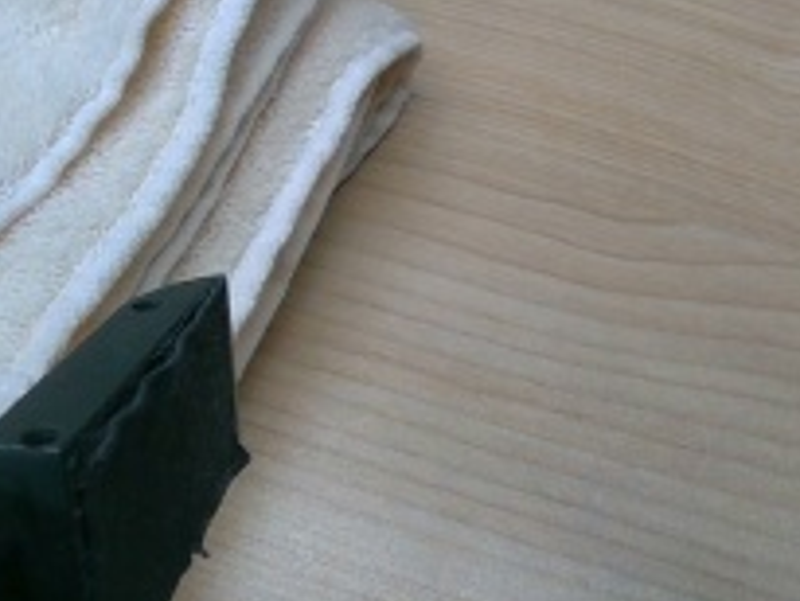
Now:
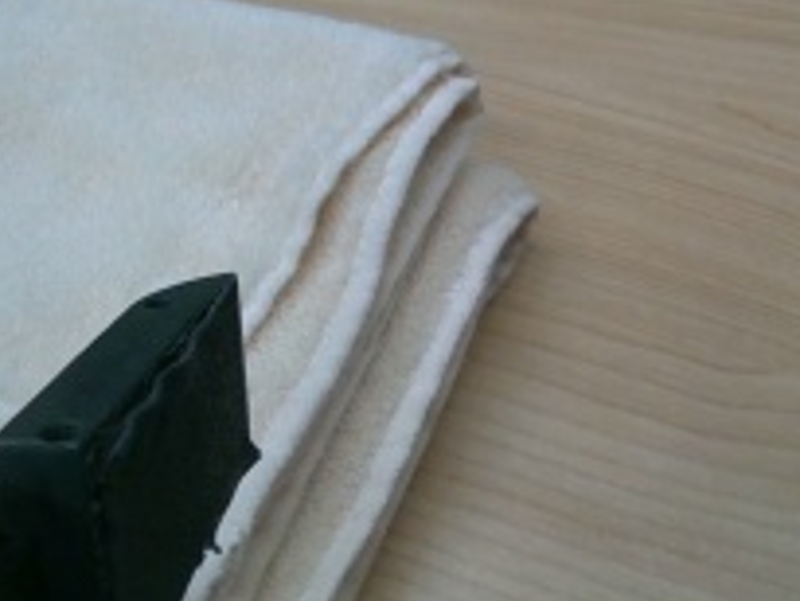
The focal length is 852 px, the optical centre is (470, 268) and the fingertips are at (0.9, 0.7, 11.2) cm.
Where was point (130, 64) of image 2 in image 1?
out of view
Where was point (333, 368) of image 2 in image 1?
[158, 205]
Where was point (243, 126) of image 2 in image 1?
out of view
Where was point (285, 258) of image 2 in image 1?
[107, 85]
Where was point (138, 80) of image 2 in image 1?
out of view
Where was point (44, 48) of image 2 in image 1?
out of view
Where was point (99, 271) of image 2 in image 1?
out of view
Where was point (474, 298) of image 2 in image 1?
[337, 137]
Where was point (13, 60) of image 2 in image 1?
out of view
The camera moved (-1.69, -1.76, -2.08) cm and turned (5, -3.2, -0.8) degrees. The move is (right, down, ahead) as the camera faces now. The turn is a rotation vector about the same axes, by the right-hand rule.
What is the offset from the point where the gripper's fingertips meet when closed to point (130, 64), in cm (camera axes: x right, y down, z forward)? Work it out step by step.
Same point in image 1: out of view, so can't triangulate
Estimated depth ≈ 21.0 cm
Right of the camera = (x − centre x) × depth ÷ focal length = (130 − 470) × 21.0 ÷ 852 = -8.4 cm
Down from the camera = (y − centre y) × depth ÷ focal length = (64 − 268) × 21.0 ÷ 852 = -5.0 cm
Offset = (right, down, depth) − fingertips = (-8.4, -5.0, 21.0) − (0.9, 0.7, 11.2) = (-9.3, -5.7, 9.8) cm
Is that point where the fingertips would close? no
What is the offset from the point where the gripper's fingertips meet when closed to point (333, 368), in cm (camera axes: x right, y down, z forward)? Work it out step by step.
Same point in image 1: (158, 205)
Lens distortion: small
Corrected for the turn = (158, 205) rotated by (-5, 3.2, 0.8) degrees = (212, 276)
Shift in x = 212 − 333 = -121 px
Pixels from centre = 212 − 470 = -258 px
Depth = (focal length × move right − pixels from centre × move ahead) ÷ shift = (852 × (-1.69) − (-258) × (-2.08)) ÷ (-121) = (-1439.88 − 536.64) ÷ (-121) = -1976.52 ÷ (-121) = 16.3 cm
Right of the camera = (x − centre x) × depth ÷ focal length = (333 − 470) × 16.3 ÷ 852 = -2.6 cm
Down from the camera = (y − centre y) × depth ÷ focal length = (368 − 268) × 16.3 ÷ 852 = 1.9 cm
Offset = (right, down, depth) − fingertips = (-2.6, 1.9, 16.3) − (0.9, 0.7, 11.2) = (-3.5, 1.2, 5.1) cm
Is that point where the fingertips would close? no
